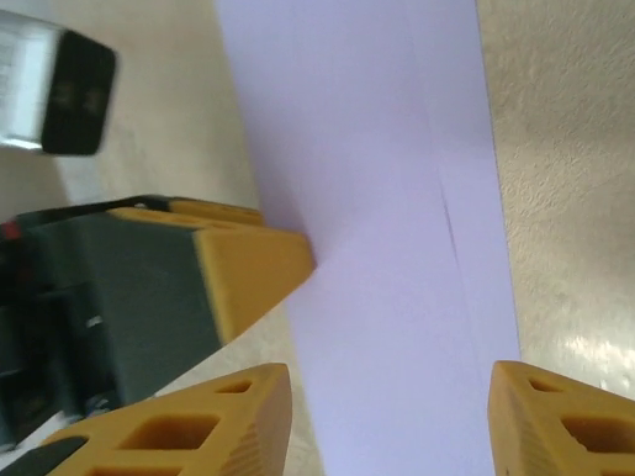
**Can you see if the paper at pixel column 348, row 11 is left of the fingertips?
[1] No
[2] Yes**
[2]

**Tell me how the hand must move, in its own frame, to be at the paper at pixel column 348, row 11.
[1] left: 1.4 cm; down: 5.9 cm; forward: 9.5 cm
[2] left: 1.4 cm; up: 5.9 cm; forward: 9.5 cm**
[2]

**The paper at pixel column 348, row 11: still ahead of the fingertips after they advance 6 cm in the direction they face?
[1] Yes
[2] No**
[1]

